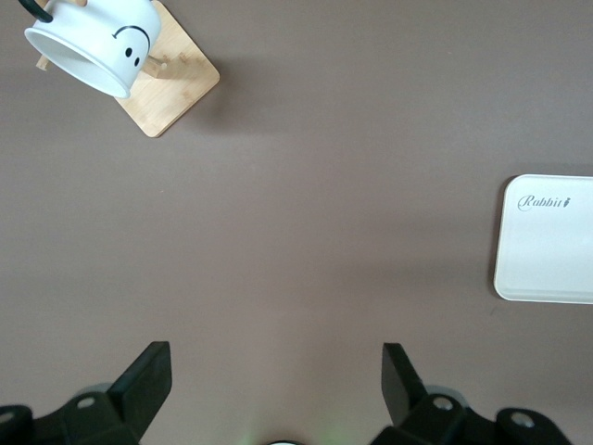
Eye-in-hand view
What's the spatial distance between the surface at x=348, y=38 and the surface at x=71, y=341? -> 0.74 m
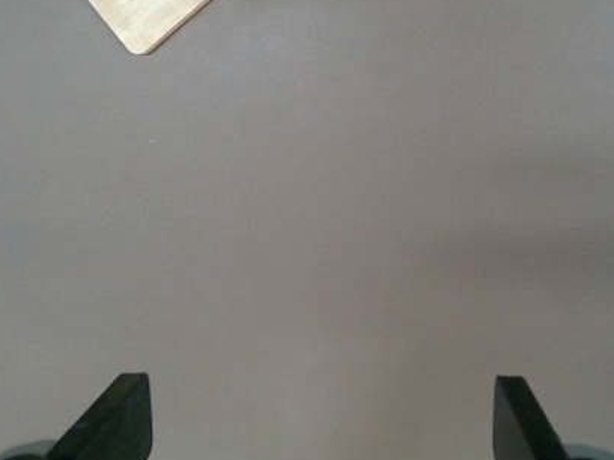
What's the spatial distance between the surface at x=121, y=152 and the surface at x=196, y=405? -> 0.30 m
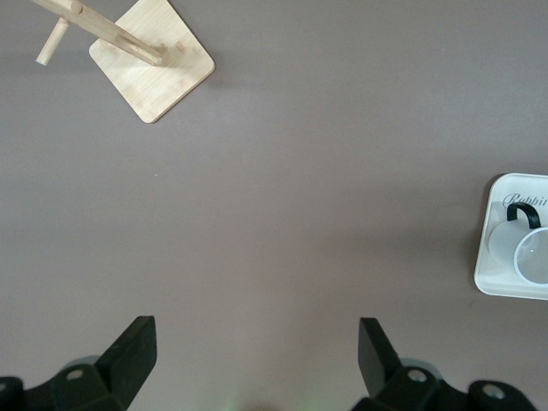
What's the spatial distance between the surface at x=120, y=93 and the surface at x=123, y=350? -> 0.59 m
